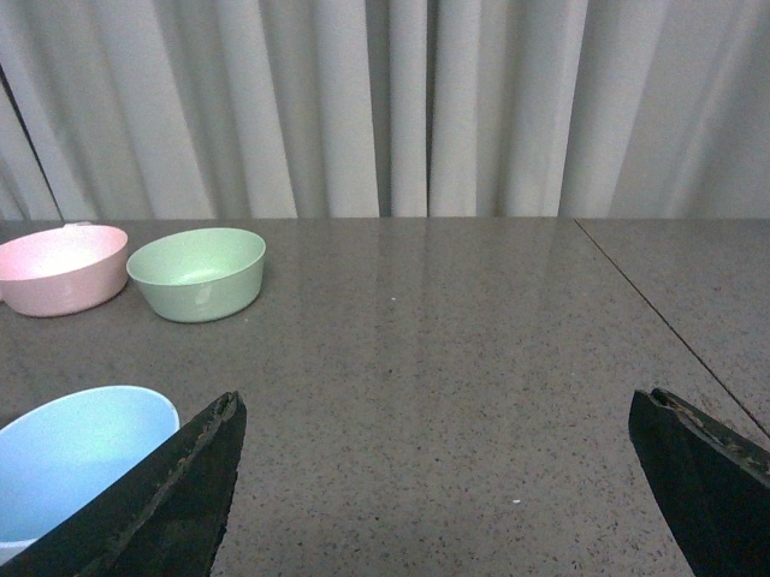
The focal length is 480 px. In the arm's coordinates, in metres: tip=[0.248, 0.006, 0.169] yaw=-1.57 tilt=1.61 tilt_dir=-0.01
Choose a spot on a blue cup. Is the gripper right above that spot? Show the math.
Blue cup: pixel (71, 454)
Going straight down, the gripper lands: below the picture
Gap right in the picture ≈ -0.152 m
Gap up in the picture ≈ 0.077 m
Picture right, in the arm's axes = (cos(yaw), sin(yaw)) = (cos(-1.57), sin(-1.57)) = (0.001, -1.000)
Picture up, in the arm's axes = (-sin(yaw), cos(yaw)) = (1.000, 0.001)
Move = gap right × picture right + gap up × picture up = -0.152 × (0.001, -1.000) + 0.077 × (1.000, 0.001) = (0.077, 0.152) m
Target = tip + move = (0.248, 0.006) + (0.077, 0.152) = (0.325, 0.158) m
Length of the move = √(0.077² + 0.152²) = 0.170 m
Lined up (within 0.02 m)? 0.170 ≥ 0.02, so no
